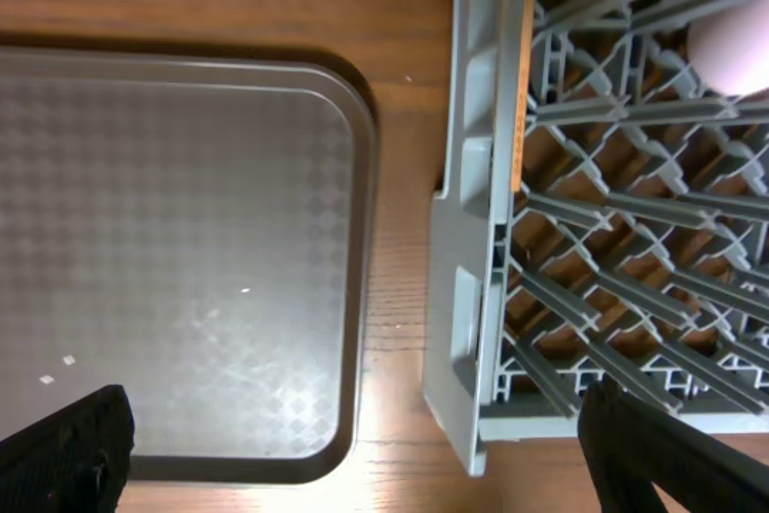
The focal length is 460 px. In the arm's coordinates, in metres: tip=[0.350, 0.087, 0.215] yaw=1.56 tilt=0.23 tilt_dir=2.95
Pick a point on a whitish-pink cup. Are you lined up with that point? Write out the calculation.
Whitish-pink cup: at (748, 34)
Where the gripper would land: (332, 238)
Error right in the picture ≈ 0.207 m
Error up in the picture ≈ 0.115 m
Picture right, in the arm's axes = (cos(yaw), sin(yaw)) = (cos(1.56), sin(1.56)) = (0.011, 1.000)
Picture up, in the arm's axes = (-sin(yaw), cos(yaw)) = (-1.000, 0.011)
Move = error right * picture right + error up * picture up = 0.207 * (0.011, 1.000) + 0.115 * (-1.000, 0.011) = (-0.113, 0.208) m
Goal = tip + move = (0.350, 0.087) + (-0.113, 0.208) = (0.237, 0.295) m
Length of the move = sqrt((-0.113)^2 + 0.208^2) = 0.237 m
Lined up (within 0.02 m)? 0.237 >= 0.02, so no
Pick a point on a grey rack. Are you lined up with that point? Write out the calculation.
Grey rack: at (477, 257)
Where the gripper would land: (332, 238)
Error right in the picture ≈ 0.072 m
Error up in the picture ≈ 0.006 m, ignoring height (the point only appears below the landing spot because of the viewpoint)
Picture right, in the arm's axes = (cos(yaw), sin(yaw)) = (cos(1.56), sin(1.56)) = (0.011, 1.000)
Picture up, in the arm's axes = (-sin(yaw), cos(yaw)) = (-1.000, 0.011)
Move = error right * picture right + error up * picture up = 0.072 * (0.011, 1.000) + 0.006 * (-1.000, 0.011) = (-0.005, 0.072) m
Goal = tip + move = (0.350, 0.087) + (-0.005, 0.072) = (0.345, 0.159) m
Length of the move = sqrt((-0.005)^2 + 0.072^2) = 0.072 m
Lined up (within 0.02 m)? 0.072 >= 0.02, so no
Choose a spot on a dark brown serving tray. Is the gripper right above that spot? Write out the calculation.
Dark brown serving tray: at (121, 227)
Where the gripper would land: (332, 238)
Error right in the picture ≈ -0.143 m
Error up in the picture ≈ 0.008 m
Picture right, in the arm's axes = (cos(yaw), sin(yaw)) = (cos(1.56), sin(1.56)) = (0.011, 1.000)
Picture up, in the arm's axes = (-sin(yaw), cos(yaw)) = (-1.000, 0.011)
Move = error right * picture right + error up * picture up = -0.143 * (0.011, 1.000) + 0.008 * (-1.000, 0.011) = (-0.010, -0.143) m
Goal = tip + move = (0.350, 0.087) + (-0.010, -0.143) = (0.340, -0.056) m
Length of the move = sqrt((-0.010)^2 + (-0.143)^2) = 0.143 m
Lined up (within 0.02 m)? 0.143 >= 0.02, so no
